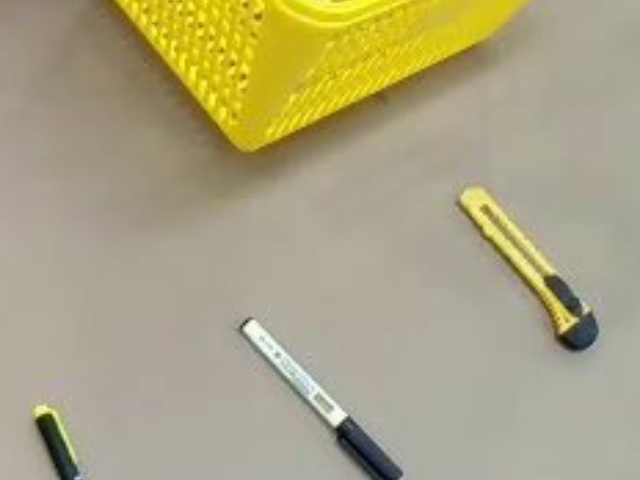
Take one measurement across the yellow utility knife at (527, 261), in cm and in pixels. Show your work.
Physical size ≈ 14.5 cm
Edges: (474, 188), (589, 346)
Size in pixels = √((589 - 474)² + (346 - 188)²) = 195 px
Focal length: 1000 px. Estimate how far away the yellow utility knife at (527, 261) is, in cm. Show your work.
Distance from the camera = focal length × physical size / size in pixels = 1000 × 14.5 / 195 = 74.4 cm
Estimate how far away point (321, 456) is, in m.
0.602
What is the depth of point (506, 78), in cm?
82.5
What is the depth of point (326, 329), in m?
0.648
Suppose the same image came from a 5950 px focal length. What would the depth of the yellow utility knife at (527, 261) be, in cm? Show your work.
Distance from the camera = focal length × physical size / size in pixels = 5950 × 14.5 / 195 = 442.4 cm
